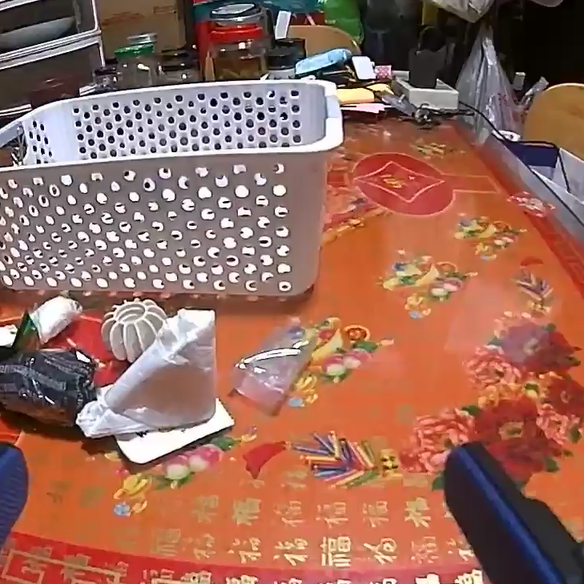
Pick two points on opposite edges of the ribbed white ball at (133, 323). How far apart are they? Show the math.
Actual span: about 4.3 cm
Edge pixels: (108, 349), (155, 302)
Span in the image = sqrt((155 - 108)^2 + (349 - 302)^2) = 66 px
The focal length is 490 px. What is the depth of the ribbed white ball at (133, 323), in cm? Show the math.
Depth = focal length * actual span / span in the image = 490 * 4.3 / 66 = 31.9 cm
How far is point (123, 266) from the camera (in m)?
0.352
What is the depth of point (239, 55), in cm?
72.0
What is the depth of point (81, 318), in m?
0.368
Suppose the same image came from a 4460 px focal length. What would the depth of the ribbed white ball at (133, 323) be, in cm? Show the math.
Depth = focal length * actual span / span in the image = 4460 * 4.3 / 66 = 290.6 cm
